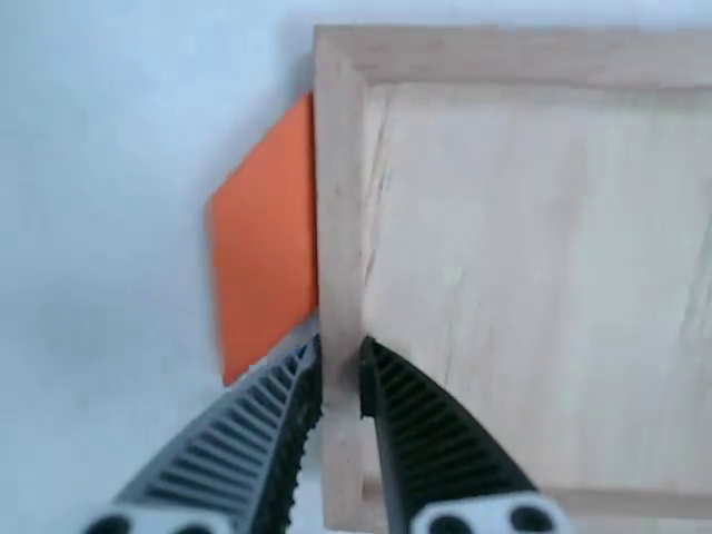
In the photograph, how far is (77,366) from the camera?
0.136 meters

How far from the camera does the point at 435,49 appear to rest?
0.349 ft

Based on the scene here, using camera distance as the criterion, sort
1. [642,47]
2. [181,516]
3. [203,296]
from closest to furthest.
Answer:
[181,516] < [642,47] < [203,296]

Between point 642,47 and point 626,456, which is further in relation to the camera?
point 626,456

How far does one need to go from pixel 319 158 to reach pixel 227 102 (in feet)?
0.080

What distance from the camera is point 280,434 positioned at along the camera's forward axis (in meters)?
0.093

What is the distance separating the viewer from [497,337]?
0.132 meters

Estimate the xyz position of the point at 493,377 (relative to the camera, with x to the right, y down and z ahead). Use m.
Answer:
(0.037, 0.029, 0.136)

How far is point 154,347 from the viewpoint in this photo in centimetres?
13.4

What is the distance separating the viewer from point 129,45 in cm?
10.8

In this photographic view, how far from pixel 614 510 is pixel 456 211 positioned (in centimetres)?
9.9

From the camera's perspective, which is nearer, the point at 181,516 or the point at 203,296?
the point at 181,516

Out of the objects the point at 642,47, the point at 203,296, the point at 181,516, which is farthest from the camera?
the point at 203,296

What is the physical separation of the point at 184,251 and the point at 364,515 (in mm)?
89

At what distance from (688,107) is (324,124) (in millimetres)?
84

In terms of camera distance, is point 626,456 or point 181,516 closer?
point 181,516

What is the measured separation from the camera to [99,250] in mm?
126

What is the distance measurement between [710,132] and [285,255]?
0.103 metres

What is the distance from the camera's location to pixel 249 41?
110mm

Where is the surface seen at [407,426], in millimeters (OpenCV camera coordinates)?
(10, 30, 97)

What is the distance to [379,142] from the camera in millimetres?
119

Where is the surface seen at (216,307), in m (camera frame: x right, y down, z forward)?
(-0.036, 0.010, 0.131)

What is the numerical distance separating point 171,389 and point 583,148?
12.3cm
